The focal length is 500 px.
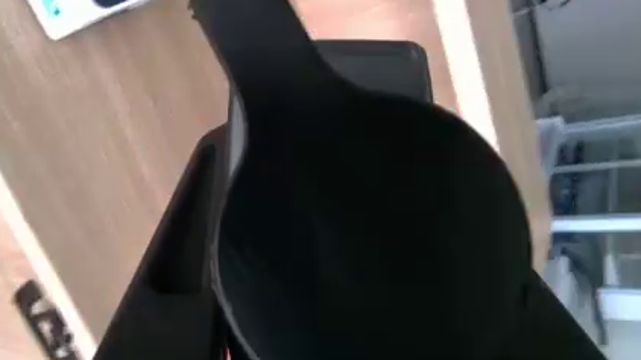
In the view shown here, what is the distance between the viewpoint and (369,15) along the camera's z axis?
2.134 feet

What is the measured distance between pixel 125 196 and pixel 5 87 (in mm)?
138

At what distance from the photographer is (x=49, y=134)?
0.379 m

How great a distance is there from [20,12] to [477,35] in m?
0.393

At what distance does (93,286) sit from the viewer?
402 millimetres

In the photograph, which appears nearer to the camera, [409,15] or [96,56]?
[96,56]

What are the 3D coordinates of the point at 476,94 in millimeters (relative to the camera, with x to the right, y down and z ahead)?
(142, -79, 471)

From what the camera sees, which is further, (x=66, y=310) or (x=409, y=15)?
(x=409, y=15)

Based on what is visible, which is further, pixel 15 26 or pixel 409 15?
pixel 409 15

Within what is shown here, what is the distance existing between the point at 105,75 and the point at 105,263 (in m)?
0.172

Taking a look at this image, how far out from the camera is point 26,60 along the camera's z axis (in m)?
0.368

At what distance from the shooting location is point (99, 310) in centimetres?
40.6

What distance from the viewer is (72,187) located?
39.3 centimetres

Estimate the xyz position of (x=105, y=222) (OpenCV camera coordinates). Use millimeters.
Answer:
(-192, 38, 418)

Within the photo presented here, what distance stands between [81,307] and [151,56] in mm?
249

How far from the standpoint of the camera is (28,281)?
40.9 cm

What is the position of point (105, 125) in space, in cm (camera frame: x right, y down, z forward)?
(-19.7, -5.0, 42.6)

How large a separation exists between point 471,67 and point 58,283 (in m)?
0.402

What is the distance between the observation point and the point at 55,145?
0.384 meters

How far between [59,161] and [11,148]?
4.1 centimetres

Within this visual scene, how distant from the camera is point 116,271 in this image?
42.3 centimetres
